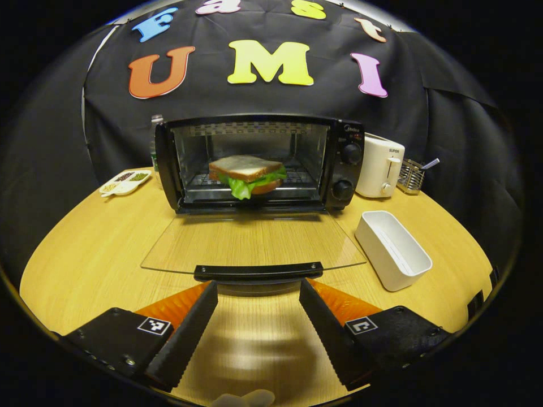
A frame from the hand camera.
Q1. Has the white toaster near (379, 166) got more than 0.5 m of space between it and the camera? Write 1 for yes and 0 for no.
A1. 0

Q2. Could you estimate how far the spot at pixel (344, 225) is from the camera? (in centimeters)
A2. Around 31 cm.

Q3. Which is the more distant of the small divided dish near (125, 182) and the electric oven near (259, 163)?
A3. The small divided dish.

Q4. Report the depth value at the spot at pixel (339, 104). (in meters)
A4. Around 0.57 m.

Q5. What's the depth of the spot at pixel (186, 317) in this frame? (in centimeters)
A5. Around 7 cm.

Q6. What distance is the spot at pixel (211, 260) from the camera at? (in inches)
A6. Around 9 in.

